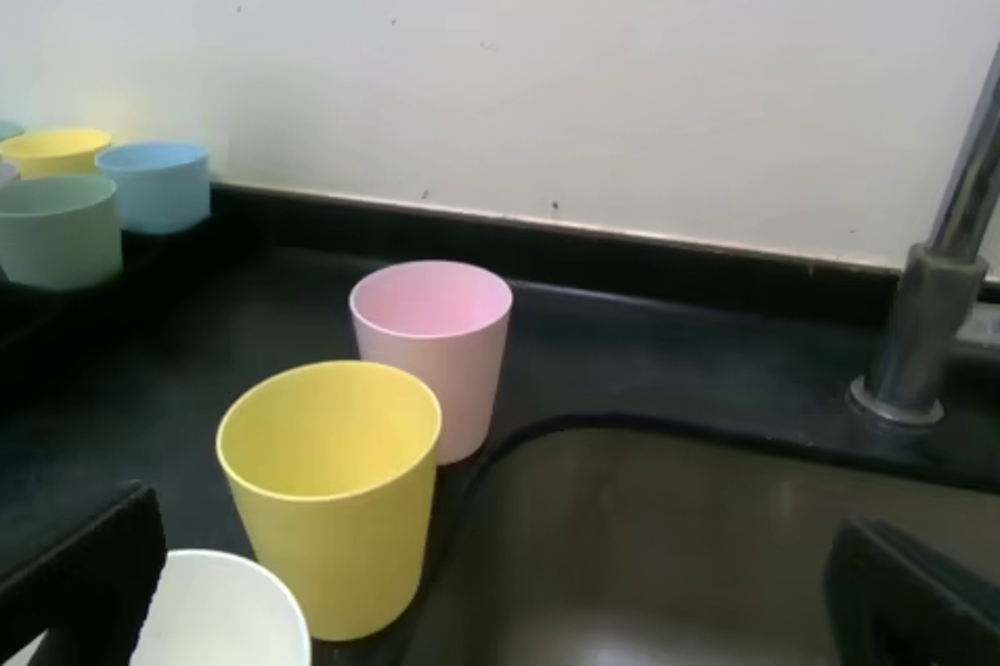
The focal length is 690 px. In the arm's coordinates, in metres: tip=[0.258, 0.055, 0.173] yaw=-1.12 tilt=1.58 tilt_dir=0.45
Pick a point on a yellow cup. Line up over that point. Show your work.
Yellow cup: at (332, 432)
Spot straight below the gripper: below the image
Gap right in the image ≈ -0.069 m
Gap up in the image ≈ 0.149 m
Image right, in the arm's axes = (cos(yaw), sin(yaw)) = (cos(-1.12), sin(-1.12)) = (0.436, -0.900)
Image up, in the arm's axes = (-sin(yaw), cos(yaw)) = (0.900, 0.436)
Move = gap right * image right + gap up * image up = -0.069 * (0.436, -0.900) + 0.149 * (0.900, 0.436) = (0.104, 0.127) m
Target = tip + move = (0.258, 0.055) + (0.104, 0.127) = (0.362, 0.182) m
Length of the move = sqrt(0.104^2 + 0.127^2) = 0.164 m
Lined up to begin with (within 0.02 m)? 0.164 >= 0.02, so no
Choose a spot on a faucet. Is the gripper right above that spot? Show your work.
Faucet: at (938, 311)
Spot straight below the gripper: below the image
Gap right in the image ≈ 0.224 m
Gap up in the image ≈ 0.235 m
Image right, in the arm's axes = (cos(yaw), sin(yaw)) = (cos(-1.12), sin(-1.12)) = (0.436, -0.900)
Image up, in the arm's axes = (-sin(yaw), cos(yaw)) = (0.900, 0.436)
Move = gap right * image right + gap up * image up = 0.224 * (0.436, -0.900) + 0.235 * (0.900, 0.436) = (0.309, -0.099) m
Target = tip + move = (0.258, 0.055) + (0.309, -0.099) = (0.567, -0.044) m
Length of the move = sqrt(0.309^2 + (-0.099)^2) = 0.324 m
Lined up (within 0.02 m)? 0.324 >= 0.02, so no
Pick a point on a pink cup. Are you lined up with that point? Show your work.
Pink cup: at (428, 302)
Spot straight below the gripper: below the image
Gap right in the image ≈ -0.038 m
Gap up in the image ≈ 0.244 m
Image right, in the arm's axes = (cos(yaw), sin(yaw)) = (cos(-1.12), sin(-1.12)) = (0.436, -0.900)
Image up, in the arm's axes = (-sin(yaw), cos(yaw)) = (0.900, 0.436)
Move = gap right * image right + gap up * image up = -0.038 * (0.436, -0.900) + 0.244 * (0.900, 0.436) = (0.203, 0.141) m
Target = tip + move = (0.258, 0.055) + (0.203, 0.141) = (0.461, 0.196) m
Length of the move = sqrt(0.203^2 + 0.141^2) = 0.247 m
Lined up (within 0.02 m)? 0.247 >= 0.02, so no
